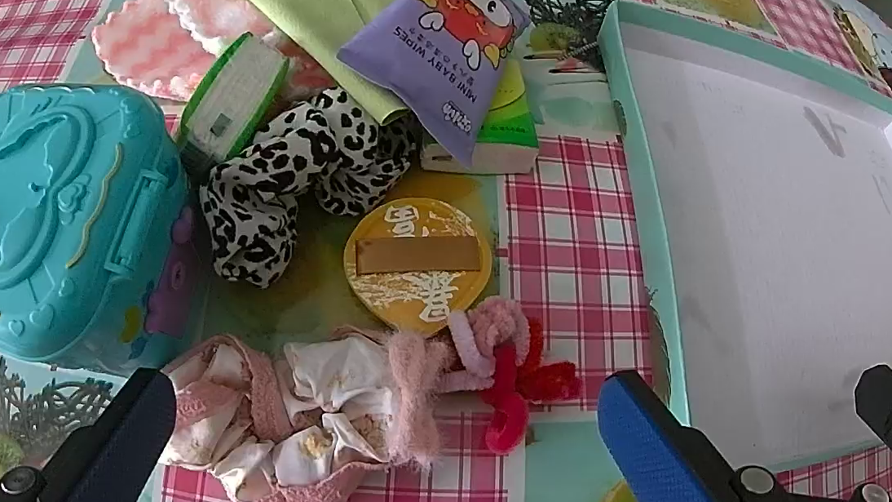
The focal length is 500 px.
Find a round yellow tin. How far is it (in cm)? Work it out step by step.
Location: (418, 257)
Edge pixels: (363, 303), (471, 219)
Apparent size = sqrt((471 - 363)**2 + (303 - 219)**2) = 137 px
Physical size ~ 5.0 cm
Depth = focal length * physical size / apparent size = 500 * 5.0 / 137 = 18.2 cm
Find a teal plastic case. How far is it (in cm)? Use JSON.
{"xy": [41, 225], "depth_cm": 10.2}
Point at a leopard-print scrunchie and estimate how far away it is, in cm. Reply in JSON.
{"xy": [296, 176], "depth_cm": 15.7}
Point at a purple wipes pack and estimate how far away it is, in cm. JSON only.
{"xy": [436, 37], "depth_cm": 17.7}
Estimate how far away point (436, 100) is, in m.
0.174
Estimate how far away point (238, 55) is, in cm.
15.9
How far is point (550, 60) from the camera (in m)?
0.242
